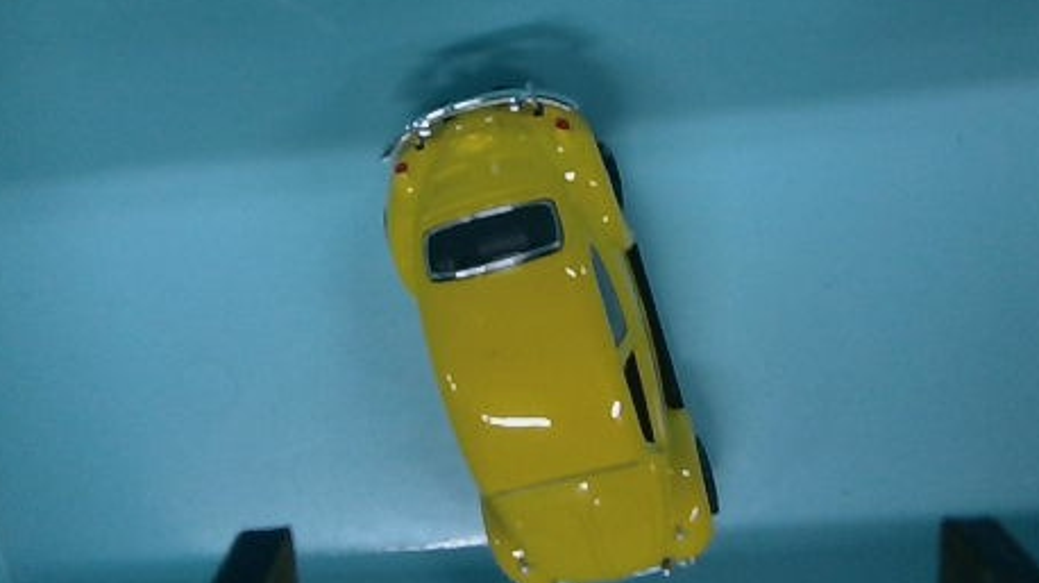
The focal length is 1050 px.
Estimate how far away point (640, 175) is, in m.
0.221
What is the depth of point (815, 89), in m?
0.213
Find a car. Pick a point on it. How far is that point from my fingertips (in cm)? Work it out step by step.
Where the fingertips would meet: pixel (613, 552), depth ≈ 16.0 cm
Car: pixel (516, 255), depth ≈ 19.3 cm
Forward = object depth − fingertip depth = 19.3 − 16.0 = 3.3 cm
Right of the fingertips ≈ -1.6 cm
Down from the fingertips ≈ -4.2 cm
Distance = √(forward² + right² + down²) = √(3.3² + (-1.6)² + (-4.2)²) = 5.6 cm
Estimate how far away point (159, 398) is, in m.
0.245
